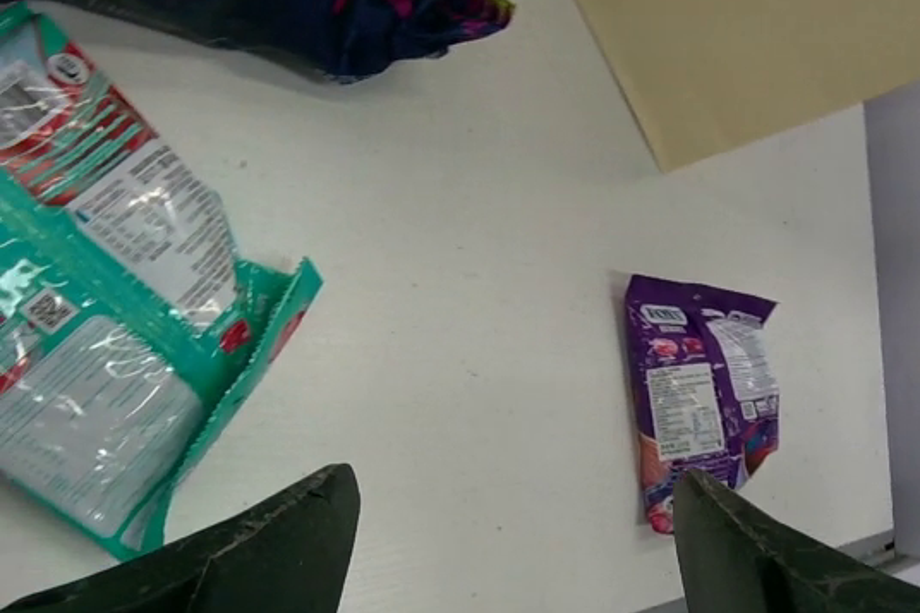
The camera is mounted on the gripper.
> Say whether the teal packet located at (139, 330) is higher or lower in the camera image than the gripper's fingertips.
higher
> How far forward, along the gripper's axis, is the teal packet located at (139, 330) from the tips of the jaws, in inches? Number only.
3.6
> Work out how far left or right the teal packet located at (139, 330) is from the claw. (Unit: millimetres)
left by 138
